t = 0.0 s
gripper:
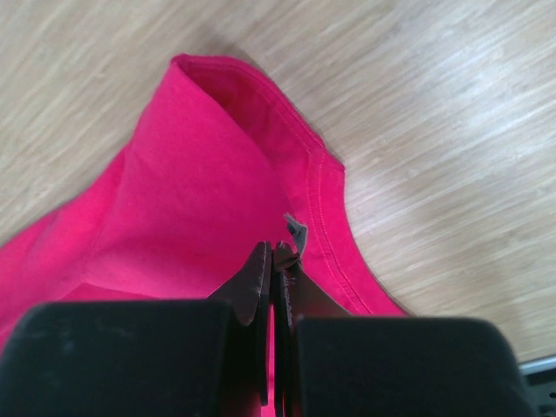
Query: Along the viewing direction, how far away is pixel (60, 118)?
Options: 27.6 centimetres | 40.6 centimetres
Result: 27.6 centimetres
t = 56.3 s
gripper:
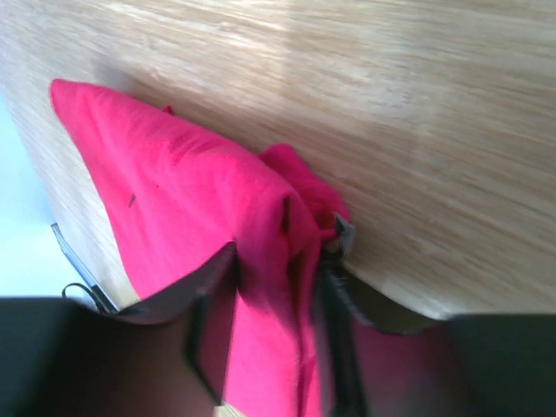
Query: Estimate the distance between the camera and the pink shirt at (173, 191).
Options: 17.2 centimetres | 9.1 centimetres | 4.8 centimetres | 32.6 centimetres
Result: 17.2 centimetres
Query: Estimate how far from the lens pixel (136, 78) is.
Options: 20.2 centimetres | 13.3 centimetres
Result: 20.2 centimetres
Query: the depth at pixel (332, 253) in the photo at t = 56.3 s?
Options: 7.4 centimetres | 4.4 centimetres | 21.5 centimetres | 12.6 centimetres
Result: 12.6 centimetres
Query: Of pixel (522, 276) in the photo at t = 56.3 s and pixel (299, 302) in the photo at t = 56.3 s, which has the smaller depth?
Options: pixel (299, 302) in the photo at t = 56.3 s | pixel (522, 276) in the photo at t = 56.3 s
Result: pixel (522, 276) in the photo at t = 56.3 s
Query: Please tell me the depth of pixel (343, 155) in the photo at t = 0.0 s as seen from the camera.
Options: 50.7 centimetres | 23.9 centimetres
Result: 23.9 centimetres
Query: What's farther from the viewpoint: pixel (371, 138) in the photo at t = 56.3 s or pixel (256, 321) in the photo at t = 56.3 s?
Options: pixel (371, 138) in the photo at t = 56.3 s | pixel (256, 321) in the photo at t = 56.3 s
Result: pixel (256, 321) in the photo at t = 56.3 s
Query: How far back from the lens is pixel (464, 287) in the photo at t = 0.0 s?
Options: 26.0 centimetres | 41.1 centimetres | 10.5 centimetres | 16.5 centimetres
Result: 26.0 centimetres
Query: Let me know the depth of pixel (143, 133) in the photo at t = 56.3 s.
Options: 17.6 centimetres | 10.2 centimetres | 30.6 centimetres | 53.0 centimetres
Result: 17.6 centimetres
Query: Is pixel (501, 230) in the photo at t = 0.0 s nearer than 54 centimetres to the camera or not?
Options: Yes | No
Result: Yes
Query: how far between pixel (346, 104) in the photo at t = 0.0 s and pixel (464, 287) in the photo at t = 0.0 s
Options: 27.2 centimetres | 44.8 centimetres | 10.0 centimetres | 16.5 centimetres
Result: 16.5 centimetres
